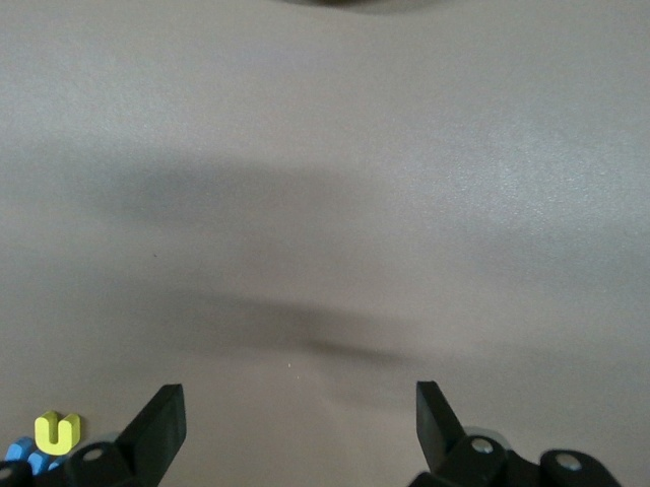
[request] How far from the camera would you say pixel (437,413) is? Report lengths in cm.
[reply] 12.3
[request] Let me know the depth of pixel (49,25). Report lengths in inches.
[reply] 8.2
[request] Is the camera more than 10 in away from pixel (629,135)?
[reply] No.
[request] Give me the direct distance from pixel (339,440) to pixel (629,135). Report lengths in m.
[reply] 0.227
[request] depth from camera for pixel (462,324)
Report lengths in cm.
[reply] 21.6
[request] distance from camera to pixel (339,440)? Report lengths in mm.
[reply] 233
